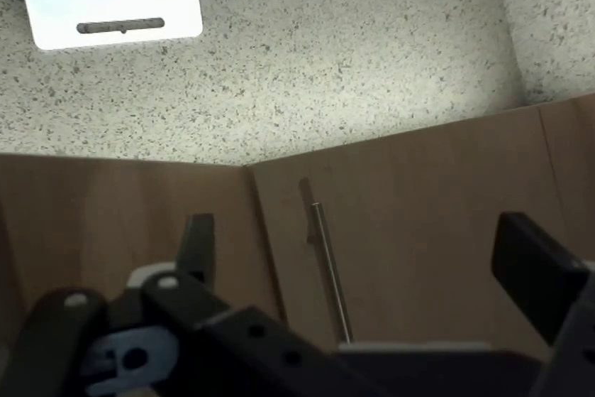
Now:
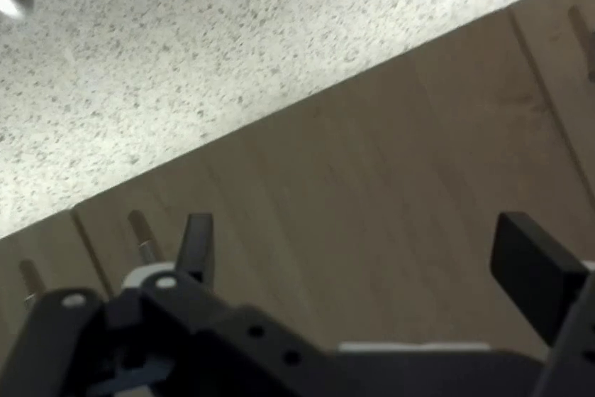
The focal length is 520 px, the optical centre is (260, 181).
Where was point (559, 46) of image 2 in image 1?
[289, 209]
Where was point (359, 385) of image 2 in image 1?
on the gripper
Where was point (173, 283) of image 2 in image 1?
on the gripper
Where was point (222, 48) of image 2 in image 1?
[9, 116]
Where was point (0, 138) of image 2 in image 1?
out of view
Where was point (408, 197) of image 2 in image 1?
hidden
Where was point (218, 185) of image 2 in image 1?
out of view
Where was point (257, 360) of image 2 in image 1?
on the gripper
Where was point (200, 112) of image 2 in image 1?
out of view
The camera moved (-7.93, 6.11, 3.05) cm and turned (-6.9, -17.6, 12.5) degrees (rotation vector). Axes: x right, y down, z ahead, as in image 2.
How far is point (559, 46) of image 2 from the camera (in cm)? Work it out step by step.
Same point in image 1: (289, 209)
Lens distortion: small
Corrected for the turn = (289, 209) rotated by (6.9, 17.6, -12.5) degrees = (455, 120)
Shift in x = 455 − 559 = -104 px
Pixels from centre = 455 − 260 = 195 px
Depth = (focal length × move right − pixels from centre × move ahead) ÷ shift = (520 × (-7.93) − 195 × 3.05) ÷ (-104) = (-4123.6 − 594.75) ÷ (-104) = -4718.35 ÷ (-104) = 45.4 cm
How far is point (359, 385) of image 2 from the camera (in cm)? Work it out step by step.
Same point in image 1: it moves with the camera, so can't triangulate
Depth ≈ 7.7 cm
